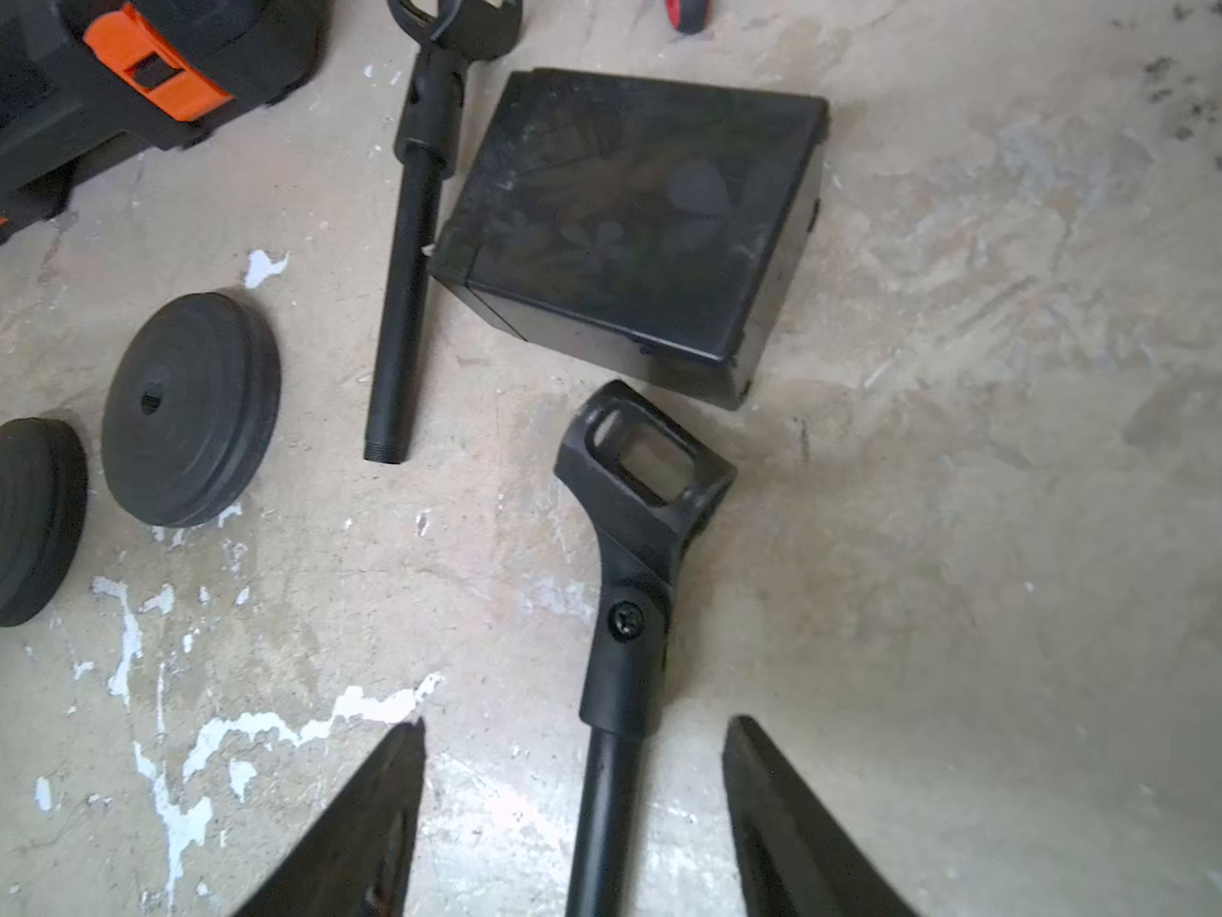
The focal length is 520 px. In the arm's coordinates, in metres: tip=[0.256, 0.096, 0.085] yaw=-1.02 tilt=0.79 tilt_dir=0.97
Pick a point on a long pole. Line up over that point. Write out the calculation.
Long pole: pixel (620, 636)
Going straight down, the gripper lands at: (643, 701)
Offset right in the image ≈ -0.007 m
Offset up in the image ≈ 0.016 m
Image right, in the arm's axes = (cos(yaw), sin(yaw)) = (cos(-1.02), sin(-1.02)) = (0.523, -0.852)
Image up, in the arm's axes = (-sin(yaw), cos(yaw)) = (0.852, 0.523)
Move = offset right · image right + offset up · image up = -0.007 · (0.523, -0.852) + 0.016 · (0.852, 0.523) = (0.010, 0.014) m
Goal = tip + move = (0.256, 0.096) + (0.010, 0.014) = (0.266, 0.110) m
Distance to move = √(0.010² + 0.014²) = 0.017 m
Lined up before moving (within 0.02 m)? 0.017 < 0.02, so yes
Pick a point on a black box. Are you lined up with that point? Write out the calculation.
Black box: pixel (632, 222)
Going straight down, the gripper lands at: (643, 701)
Offset right in the image ≈ 0.007 m (measured in the arm's xy plane; from this camera angle, the point appears left of the landing spot)
Offset up in the image ≈ 0.119 m
Image right, in the arm's axes = (cos(yaw), sin(yaw)) = (cos(-1.02), sin(-1.02)) = (0.523, -0.852)
Image up, in the arm's axes = (-sin(yaw), cos(yaw)) = (0.852, 0.523)
Move = offset right · image right + offset up · image up = 0.007 · (0.523, -0.852) + 0.119 · (0.852, 0.523) = (0.105, 0.056) m
Goal = tip + move = (0.256, 0.096) + (0.105, 0.056) = (0.361, 0.152) m
Distance to move = √(0.105² + 0.056²) = 0.119 m
Lined up (within 0.02 m)? 0.119 ≥ 0.02, so no
